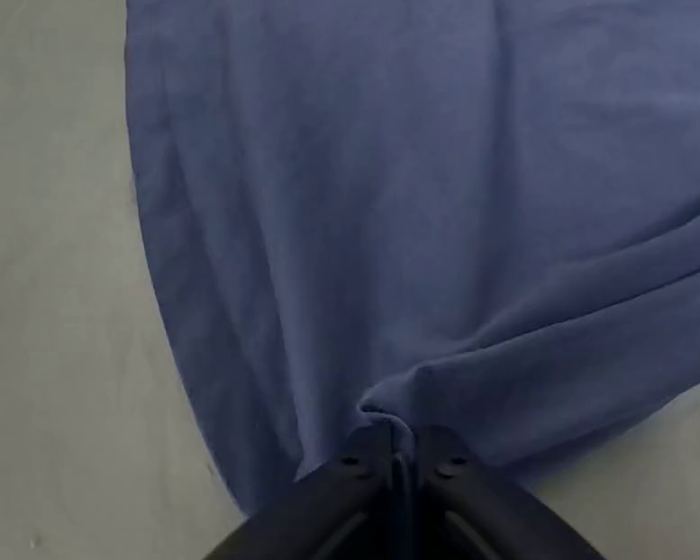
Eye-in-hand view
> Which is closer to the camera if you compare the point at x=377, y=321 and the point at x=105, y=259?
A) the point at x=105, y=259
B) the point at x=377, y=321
B
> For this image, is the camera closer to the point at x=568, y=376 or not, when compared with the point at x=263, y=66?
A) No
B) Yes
B
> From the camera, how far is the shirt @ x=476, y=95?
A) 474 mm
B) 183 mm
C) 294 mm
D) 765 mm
B
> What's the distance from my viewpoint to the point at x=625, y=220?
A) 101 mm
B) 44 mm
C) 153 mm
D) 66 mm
C
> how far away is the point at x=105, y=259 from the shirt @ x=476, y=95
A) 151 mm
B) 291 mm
A
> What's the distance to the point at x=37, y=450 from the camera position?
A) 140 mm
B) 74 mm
A
